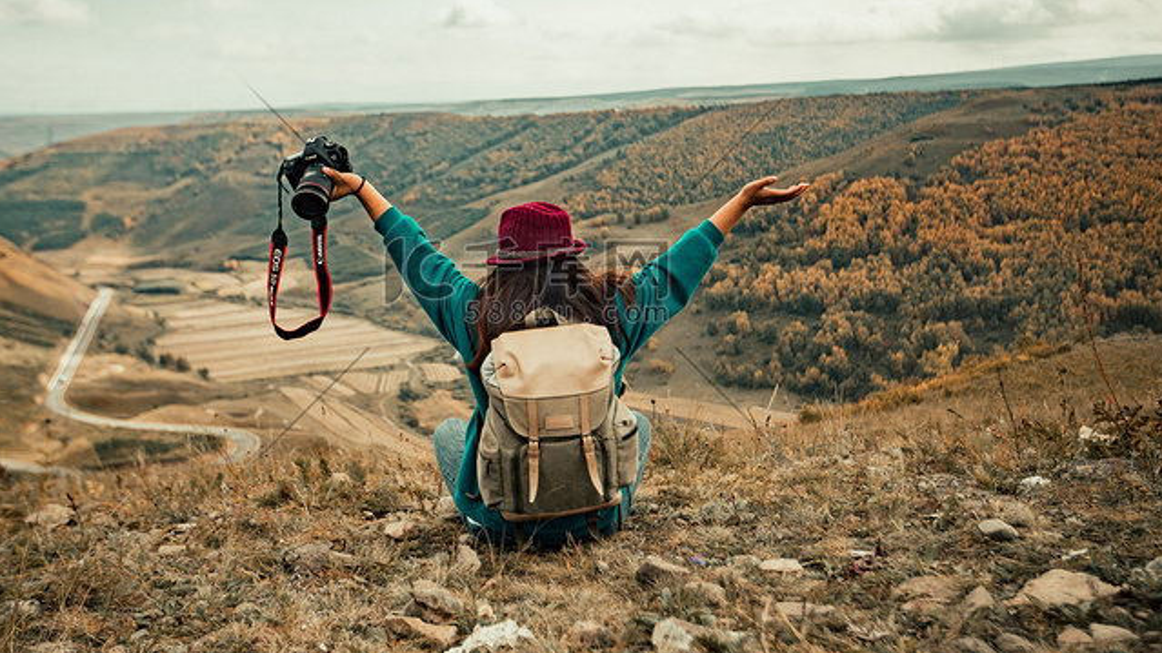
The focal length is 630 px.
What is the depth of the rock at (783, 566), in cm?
322.1
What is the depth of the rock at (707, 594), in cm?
294.3
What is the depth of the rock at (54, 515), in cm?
490.2
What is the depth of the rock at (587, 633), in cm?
267.0
